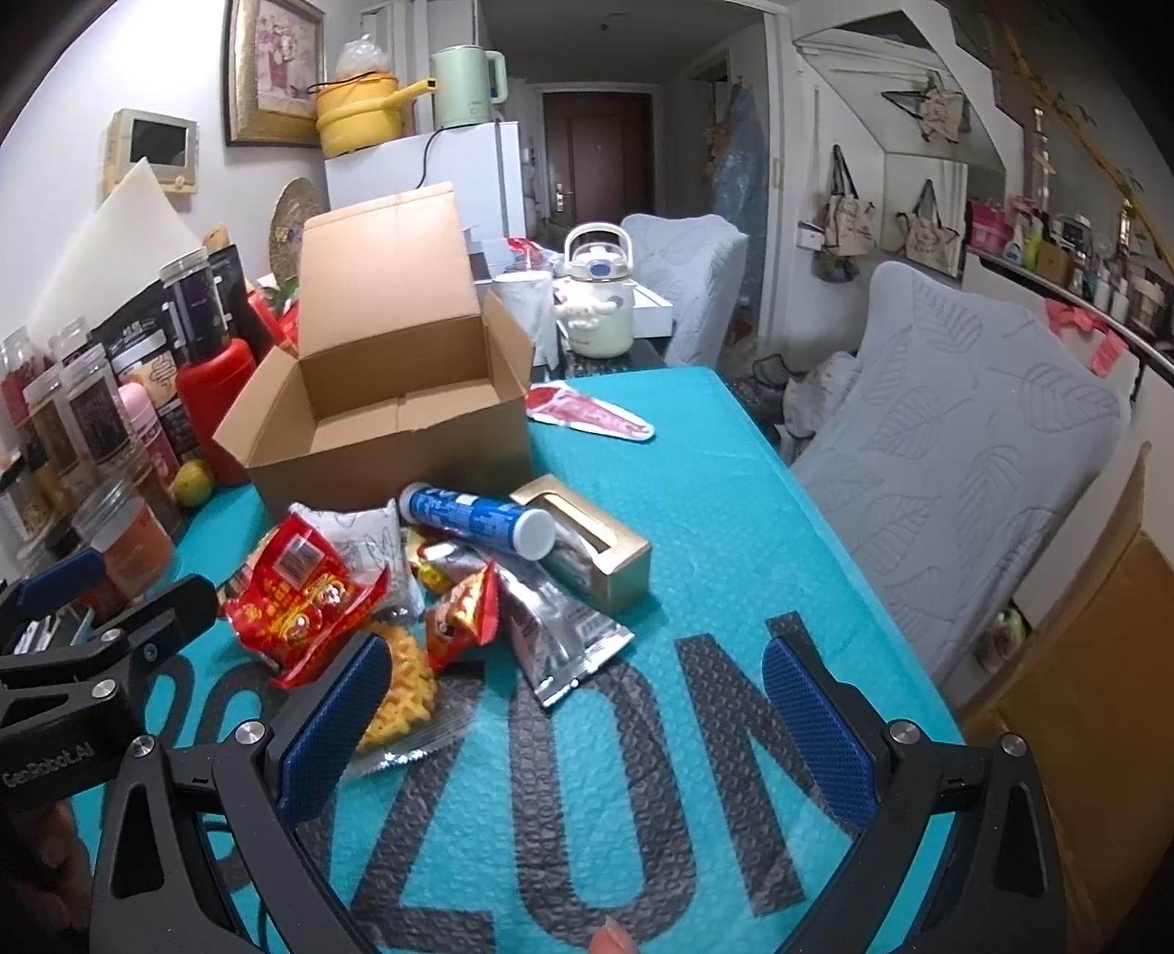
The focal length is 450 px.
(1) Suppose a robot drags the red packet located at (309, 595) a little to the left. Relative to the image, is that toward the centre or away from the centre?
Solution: away from the centre
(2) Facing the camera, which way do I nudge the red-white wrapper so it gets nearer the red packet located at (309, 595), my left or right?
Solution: right
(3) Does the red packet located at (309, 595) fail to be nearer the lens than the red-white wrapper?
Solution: no
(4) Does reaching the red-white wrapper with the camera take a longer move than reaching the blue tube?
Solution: yes
